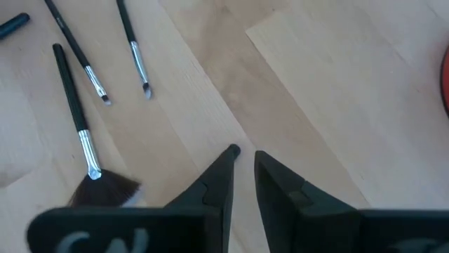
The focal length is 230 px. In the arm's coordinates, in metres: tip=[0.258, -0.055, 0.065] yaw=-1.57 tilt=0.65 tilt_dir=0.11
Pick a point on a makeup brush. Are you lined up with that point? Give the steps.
Makeup brush: pixel (105, 190)
Where the gripper would land if lowered vertically: (245, 175)
Offset right in the image: about -0.107 m
Offset up in the image: about -0.011 m
Image right, in the arm's axes = (cos(yaw), sin(yaw)) = (cos(-1.57), sin(-1.57)) = (0.001, -1.000)
Image up, in the arm's axes = (-sin(yaw), cos(yaw)) = (1.000, 0.001)
Move = offset right * image right + offset up * image up = -0.107 * (0.001, -1.000) + (-0.011) * (1.000, 0.001) = (-0.011, 0.107) m
New position = tip + move = (0.258, -0.055) + (-0.011, 0.107) = (0.247, 0.052) m
Distance to move = sqrt((-0.011)^2 + 0.107^2) = 0.108 m
Lined up (within 0.02 m)? 0.108 >= 0.02, so no
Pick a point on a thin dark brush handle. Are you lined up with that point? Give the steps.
Thin dark brush handle: pixel (75, 105)
Where the gripper would land if lowered vertically: (245, 175)
Offset right in the image: about -0.138 m
Offset up in the image: about 0.055 m
Image right, in the arm's axes = (cos(yaw), sin(yaw)) = (cos(-1.57), sin(-1.57)) = (0.001, -1.000)
Image up, in the arm's axes = (-sin(yaw), cos(yaw)) = (1.000, 0.001)
Move = offset right * image right + offset up * image up = -0.138 * (0.001, -1.000) + 0.055 * (1.000, 0.001) = (0.055, 0.138) m
New position = tip + move = (0.258, -0.055) + (0.055, 0.138) = (0.313, 0.083) m
Distance to move = sqrt(0.055^2 + 0.138^2) = 0.149 m
Lined up (within 0.02 m)? 0.149 >= 0.02, so no
